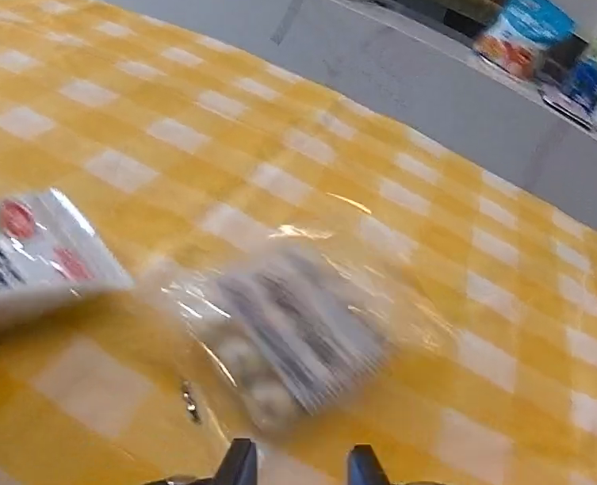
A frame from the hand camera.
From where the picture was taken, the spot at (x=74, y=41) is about 0.38 m away.
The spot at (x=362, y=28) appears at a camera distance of 1.36 m.
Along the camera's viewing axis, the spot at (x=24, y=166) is 0.25 m out.
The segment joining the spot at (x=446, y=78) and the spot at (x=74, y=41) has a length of 1.14 m.
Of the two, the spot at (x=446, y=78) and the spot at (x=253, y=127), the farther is the spot at (x=446, y=78).
